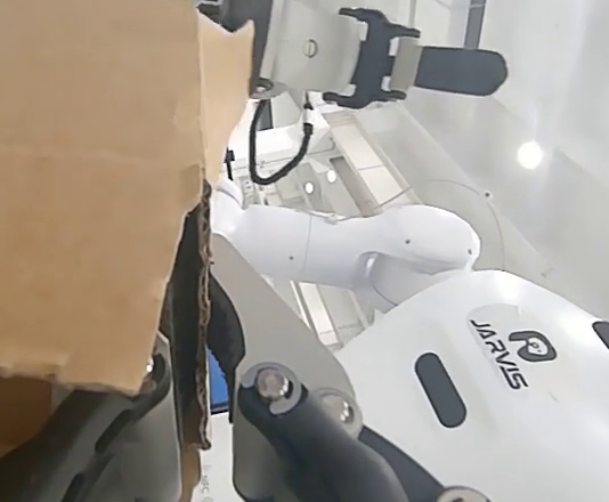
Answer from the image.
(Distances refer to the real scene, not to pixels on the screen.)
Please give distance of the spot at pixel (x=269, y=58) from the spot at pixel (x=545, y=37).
548.3 cm
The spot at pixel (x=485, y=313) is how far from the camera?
49.3 cm
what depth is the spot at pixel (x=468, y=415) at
43.9 cm
